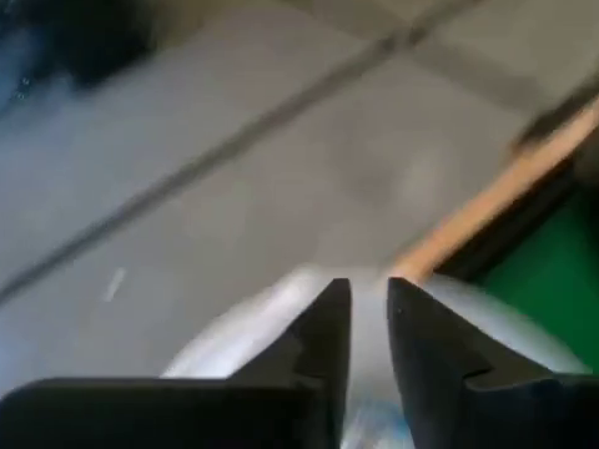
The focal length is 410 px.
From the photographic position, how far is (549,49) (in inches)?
58.97

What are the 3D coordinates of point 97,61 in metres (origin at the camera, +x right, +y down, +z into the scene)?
(-1.100, -0.893, 2.317)

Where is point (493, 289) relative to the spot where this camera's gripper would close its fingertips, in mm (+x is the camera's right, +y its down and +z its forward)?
(96, 19, 123)

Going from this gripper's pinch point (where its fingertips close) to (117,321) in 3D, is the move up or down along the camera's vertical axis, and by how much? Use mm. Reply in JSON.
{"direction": "down", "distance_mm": 298}

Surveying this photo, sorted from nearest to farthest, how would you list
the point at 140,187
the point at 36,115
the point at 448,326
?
the point at 448,326
the point at 140,187
the point at 36,115

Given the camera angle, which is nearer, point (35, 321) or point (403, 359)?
point (403, 359)

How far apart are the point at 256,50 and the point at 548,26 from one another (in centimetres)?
134.1

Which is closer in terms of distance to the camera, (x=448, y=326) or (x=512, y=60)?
(x=448, y=326)

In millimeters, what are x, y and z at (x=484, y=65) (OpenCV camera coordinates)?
(734, -630, 1538)

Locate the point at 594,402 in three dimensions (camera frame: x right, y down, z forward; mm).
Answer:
(26, 16, 33)

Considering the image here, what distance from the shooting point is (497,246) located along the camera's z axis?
239 mm

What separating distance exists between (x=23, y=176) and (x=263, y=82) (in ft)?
3.95

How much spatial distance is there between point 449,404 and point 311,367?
2.3 centimetres

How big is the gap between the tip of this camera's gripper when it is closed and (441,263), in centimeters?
14.0

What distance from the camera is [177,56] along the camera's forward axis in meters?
2.24

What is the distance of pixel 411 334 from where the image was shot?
8.0cm

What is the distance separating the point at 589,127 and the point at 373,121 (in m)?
1.33

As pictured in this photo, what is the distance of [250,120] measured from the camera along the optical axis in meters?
1.76

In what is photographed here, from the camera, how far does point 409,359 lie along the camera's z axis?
0.08 m

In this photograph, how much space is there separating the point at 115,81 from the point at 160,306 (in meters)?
1.48

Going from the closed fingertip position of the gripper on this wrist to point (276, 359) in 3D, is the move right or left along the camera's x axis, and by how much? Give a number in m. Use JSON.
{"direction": "left", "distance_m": 0.024}

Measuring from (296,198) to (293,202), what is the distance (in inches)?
0.67

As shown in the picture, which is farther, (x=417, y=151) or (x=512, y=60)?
(x=512, y=60)

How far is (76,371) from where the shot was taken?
51.81 inches

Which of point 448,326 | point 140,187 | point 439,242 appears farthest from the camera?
point 140,187

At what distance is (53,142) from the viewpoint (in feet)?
6.86

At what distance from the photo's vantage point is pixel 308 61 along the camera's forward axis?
6.208ft
